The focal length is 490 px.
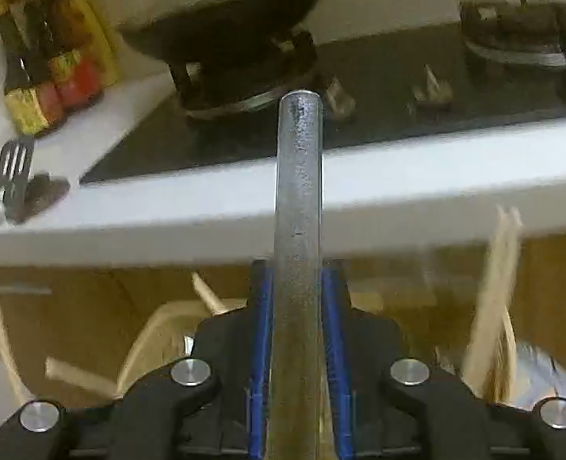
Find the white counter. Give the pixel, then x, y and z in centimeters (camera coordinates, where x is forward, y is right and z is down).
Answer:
(539, 178), at (33.0, 19.3, -3.4)

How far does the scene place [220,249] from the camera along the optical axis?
1.429 feet

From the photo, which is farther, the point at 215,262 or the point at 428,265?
the point at 215,262

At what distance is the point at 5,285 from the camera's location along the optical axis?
599 mm

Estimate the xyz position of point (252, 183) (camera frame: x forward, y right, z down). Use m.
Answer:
(0.445, -0.028, -0.042)

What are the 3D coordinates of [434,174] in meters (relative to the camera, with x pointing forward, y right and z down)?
(0.377, 0.122, -0.043)

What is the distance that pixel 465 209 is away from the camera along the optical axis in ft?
1.167

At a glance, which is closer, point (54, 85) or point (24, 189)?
point (24, 189)

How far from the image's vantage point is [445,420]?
67 mm

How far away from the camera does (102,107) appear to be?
0.850m

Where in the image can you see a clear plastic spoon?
(299,185)

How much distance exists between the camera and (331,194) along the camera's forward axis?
39.5 cm

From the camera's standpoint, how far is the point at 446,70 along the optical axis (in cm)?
53.9

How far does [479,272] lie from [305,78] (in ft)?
1.189

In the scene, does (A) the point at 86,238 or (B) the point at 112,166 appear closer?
(A) the point at 86,238

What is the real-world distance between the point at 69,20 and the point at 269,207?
28.30 inches

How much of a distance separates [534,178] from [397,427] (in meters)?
0.319

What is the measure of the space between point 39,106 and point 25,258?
361 millimetres

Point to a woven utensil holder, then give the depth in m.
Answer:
[151, 344], 0.263 m

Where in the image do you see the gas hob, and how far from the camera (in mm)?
(460,90), 478 mm

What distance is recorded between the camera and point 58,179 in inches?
22.73
